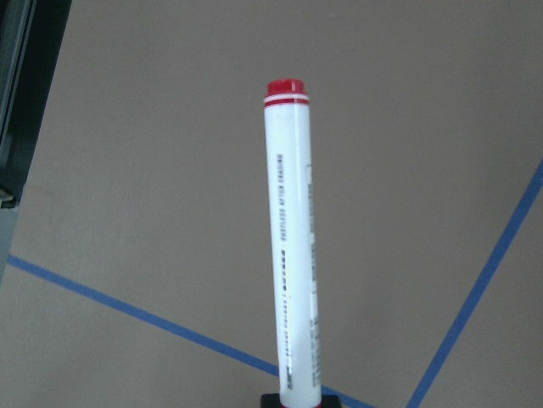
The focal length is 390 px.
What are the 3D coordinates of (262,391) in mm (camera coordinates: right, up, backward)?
(-9, -179, -379)

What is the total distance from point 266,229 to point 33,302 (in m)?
0.246

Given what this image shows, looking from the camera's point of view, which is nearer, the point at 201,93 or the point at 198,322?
the point at 201,93

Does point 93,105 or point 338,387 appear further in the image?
point 338,387

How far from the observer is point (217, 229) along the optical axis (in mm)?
350

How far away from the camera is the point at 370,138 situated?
32.2 cm

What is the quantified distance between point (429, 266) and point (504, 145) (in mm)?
114

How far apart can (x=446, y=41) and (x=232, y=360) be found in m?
0.332

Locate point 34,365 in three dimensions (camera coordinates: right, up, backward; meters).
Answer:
(-0.243, -0.163, -0.402)

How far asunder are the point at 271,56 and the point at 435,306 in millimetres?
254

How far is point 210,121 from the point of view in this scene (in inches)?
13.06

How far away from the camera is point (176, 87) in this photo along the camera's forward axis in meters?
0.329

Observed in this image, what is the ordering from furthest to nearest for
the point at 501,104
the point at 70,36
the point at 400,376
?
the point at 400,376, the point at 70,36, the point at 501,104

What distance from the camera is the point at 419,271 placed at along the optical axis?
1.113 ft

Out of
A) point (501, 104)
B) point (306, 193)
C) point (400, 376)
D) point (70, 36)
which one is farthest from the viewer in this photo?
point (400, 376)

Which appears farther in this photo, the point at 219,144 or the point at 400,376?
the point at 400,376

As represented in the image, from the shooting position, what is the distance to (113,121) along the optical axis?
340 millimetres

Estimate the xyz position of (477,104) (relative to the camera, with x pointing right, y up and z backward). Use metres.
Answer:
(0.161, 0.079, -0.308)

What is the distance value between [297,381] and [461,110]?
26.6cm

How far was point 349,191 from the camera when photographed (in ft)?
1.089

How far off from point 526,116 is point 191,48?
27.1 cm

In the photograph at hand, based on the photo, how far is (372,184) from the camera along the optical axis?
12.94 inches

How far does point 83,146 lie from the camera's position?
34.8 centimetres
